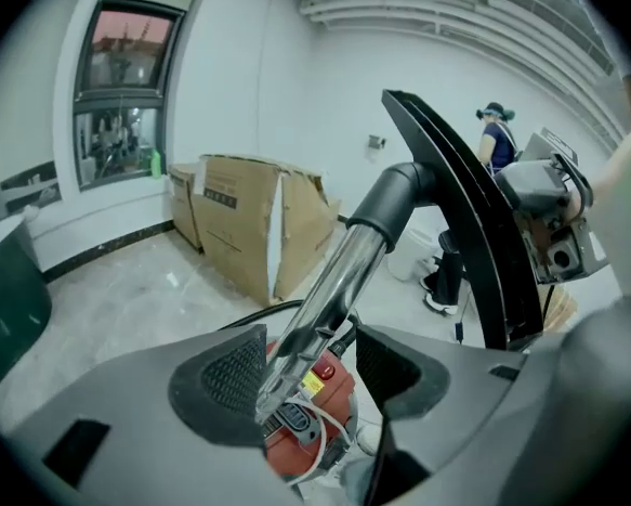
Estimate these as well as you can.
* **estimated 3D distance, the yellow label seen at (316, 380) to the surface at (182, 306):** 79.3 cm
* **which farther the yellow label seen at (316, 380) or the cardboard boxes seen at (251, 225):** The cardboard boxes
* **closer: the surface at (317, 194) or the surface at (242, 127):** The surface at (317, 194)
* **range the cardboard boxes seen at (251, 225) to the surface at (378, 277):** 106.3 cm
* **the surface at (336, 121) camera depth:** 161.2 cm
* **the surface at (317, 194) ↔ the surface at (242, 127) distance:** 120.7 cm
